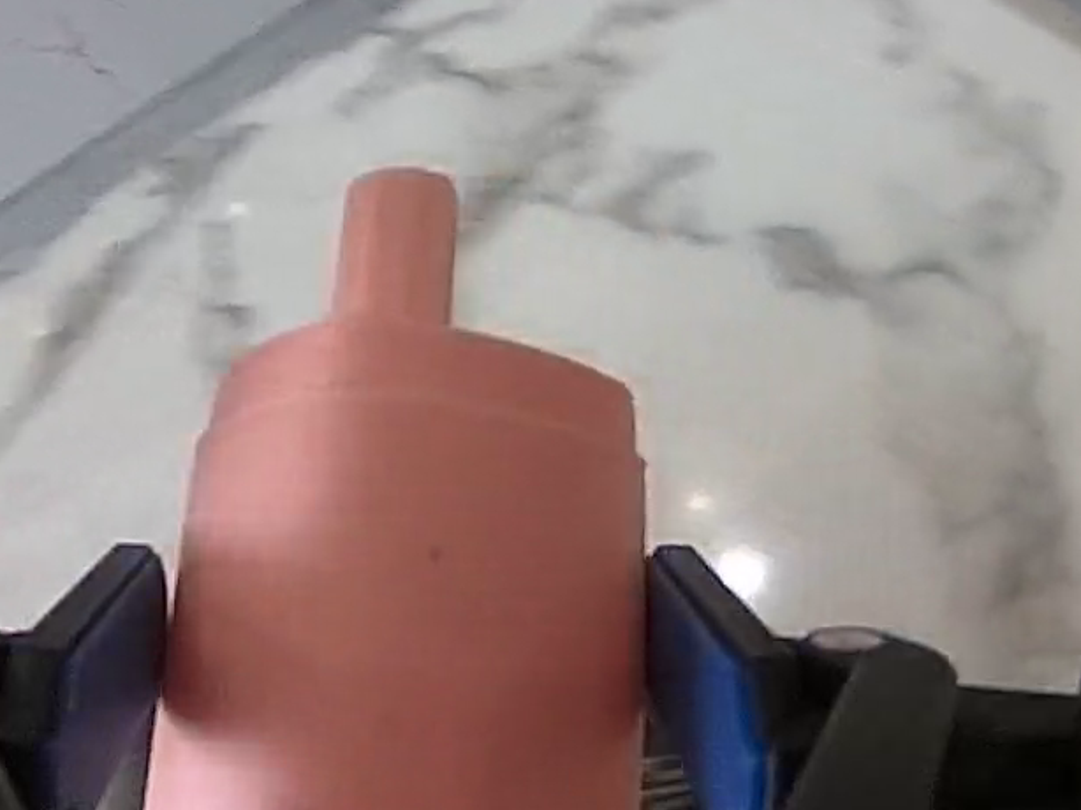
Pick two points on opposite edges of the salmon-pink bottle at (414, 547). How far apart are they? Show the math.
True size ≈ 4.4 cm
Edges: (182, 545), (643, 550)
Size in the image = √((643 - 182)² + (550 - 545)²) = 461 px
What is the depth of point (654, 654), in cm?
12.2
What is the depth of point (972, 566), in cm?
24.1
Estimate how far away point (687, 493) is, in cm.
29.5
